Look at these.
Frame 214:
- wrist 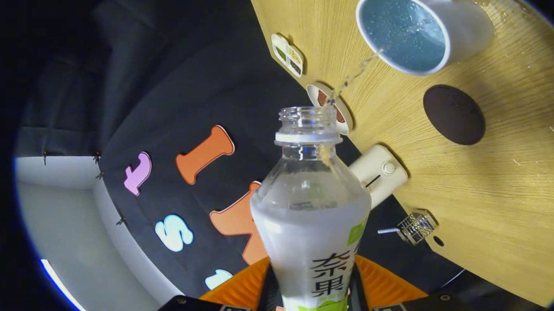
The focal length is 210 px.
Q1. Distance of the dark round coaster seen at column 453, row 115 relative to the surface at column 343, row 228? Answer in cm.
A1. The direct distance between the surface at column 343, row 228 and the dark round coaster seen at column 453, row 115 works out to 23.2 centimetres.

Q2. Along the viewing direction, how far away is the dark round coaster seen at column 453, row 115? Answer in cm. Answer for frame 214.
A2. The dark round coaster seen at column 453, row 115 lies at roughly 17.9 centimetres from the camera.

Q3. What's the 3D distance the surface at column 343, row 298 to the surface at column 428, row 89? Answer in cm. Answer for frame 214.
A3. The distance of the surface at column 343, row 298 from the surface at column 428, row 89 is about 27.4 centimetres.

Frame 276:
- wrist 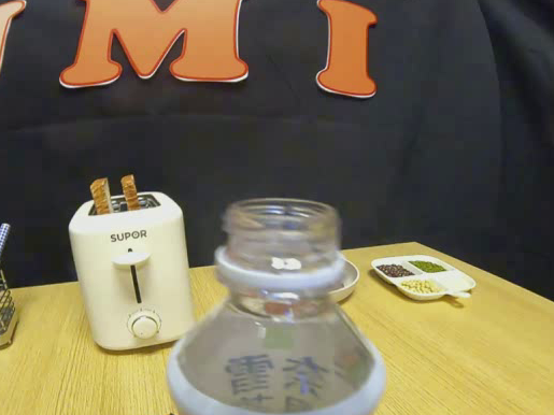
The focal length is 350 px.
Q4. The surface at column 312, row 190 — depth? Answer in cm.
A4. Measured from the camera, the surface at column 312, row 190 is 71.3 centimetres away.

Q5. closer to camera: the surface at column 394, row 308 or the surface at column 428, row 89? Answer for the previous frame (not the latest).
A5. Of the surface at column 394, row 308 and the surface at column 428, row 89, the one in front from the camera's view is the surface at column 394, row 308.

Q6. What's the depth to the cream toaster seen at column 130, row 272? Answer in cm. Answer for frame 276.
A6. The cream toaster seen at column 130, row 272 appears at a camera distance of 29.8 centimetres.

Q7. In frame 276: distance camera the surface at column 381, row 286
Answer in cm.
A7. Along the camera's viewing axis, the surface at column 381, row 286 is 52.2 centimetres out.

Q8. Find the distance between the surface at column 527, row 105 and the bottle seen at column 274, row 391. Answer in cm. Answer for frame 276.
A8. Straight-line distance, the surface at column 527, row 105 to the bottle seen at column 274, row 391: 119.8 centimetres.

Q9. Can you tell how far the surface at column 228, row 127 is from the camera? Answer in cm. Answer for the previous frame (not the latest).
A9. In camera coordinates, the surface at column 228, row 127 has a depth of 83.2 centimetres.

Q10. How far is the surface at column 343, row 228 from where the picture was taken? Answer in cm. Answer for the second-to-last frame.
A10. Seen from the camera, the surface at column 343, row 228 lies at a depth of 7.9 centimetres.

